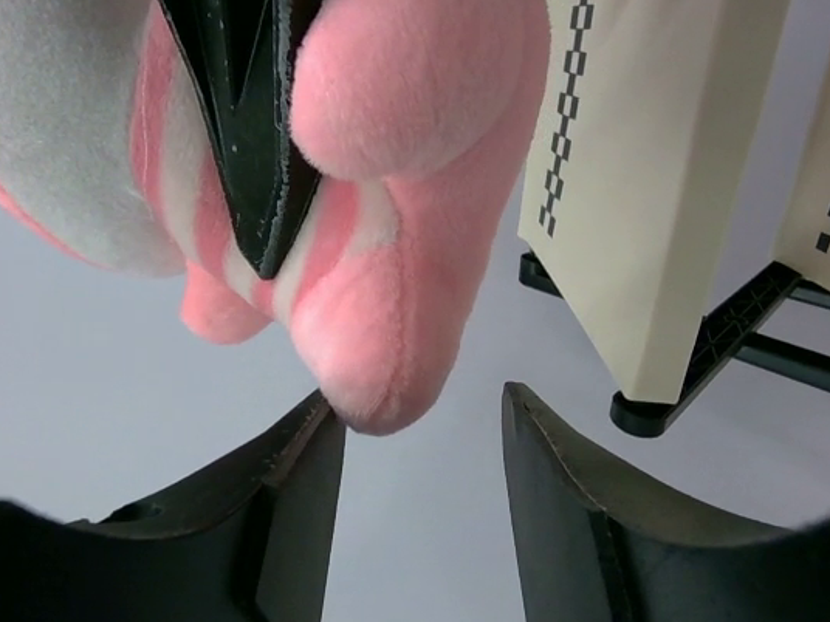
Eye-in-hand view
### To bring the big pale-pink striped plush animal seen at [54, 90] within the gripper's grasp, should the gripper travel toward the camera image's right side? Format: JSON
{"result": "no"}

### Would it be wrong to say the gripper is to the right of the big pale-pink striped plush animal seen at [54, 90] in the wrist camera image? Format: JSON
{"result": "no"}

### Would cropping away the left half of the photo leave the part of the checkered top board seen at [663, 36] in it? Format: JSON
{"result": "yes"}

### Where would the checkered top board seen at [663, 36] land, bottom or top, once the image is given a quarter-turn clockwise? Format: JSON
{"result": "bottom"}

